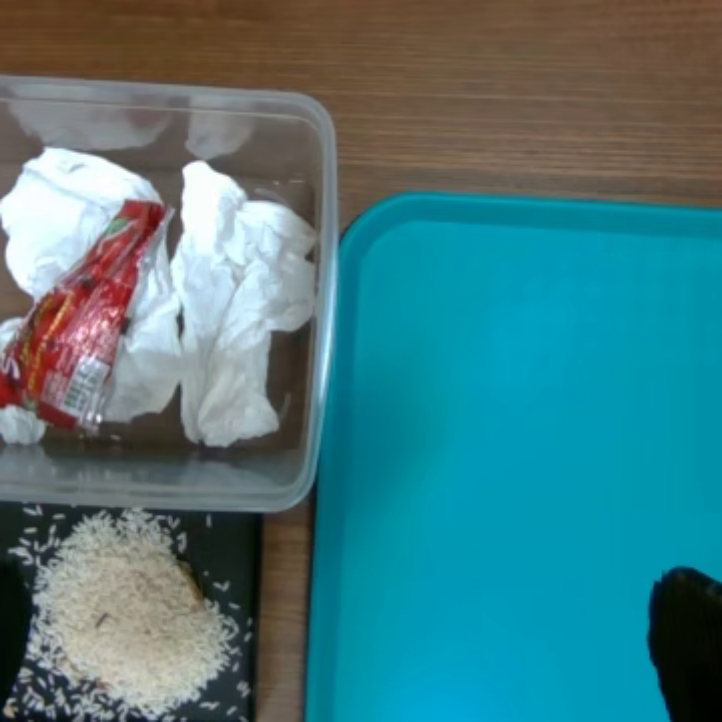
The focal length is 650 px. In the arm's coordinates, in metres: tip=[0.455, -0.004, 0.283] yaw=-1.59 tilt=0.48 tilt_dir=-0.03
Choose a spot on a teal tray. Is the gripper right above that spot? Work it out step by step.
Teal tray: pixel (596, 398)
Going straight down, the gripper lands at: (337, 430)
Gap right in the picture ≈ 0.151 m
Gap up in the picture ≈ 0.020 m
Picture right, in the arm's axes = (cos(yaw), sin(yaw)) = (cos(-1.59), sin(-1.59)) = (-0.019, -1.000)
Picture up, in the arm's axes = (-sin(yaw), cos(yaw)) = (1.000, -0.019)
Move = gap right · picture right + gap up · picture up = 0.151 · (-0.019, -1.000) + 0.020 · (1.000, -0.019) = (0.017, -0.151) m
Target = tip + move = (0.455, -0.004) + (0.017, -0.151) = (0.472, -0.155) m
Length of the move = √(0.017² + (-0.151)²) = 0.152 m
Lined up (within 0.02 m)? 0.152 ≥ 0.02, so no
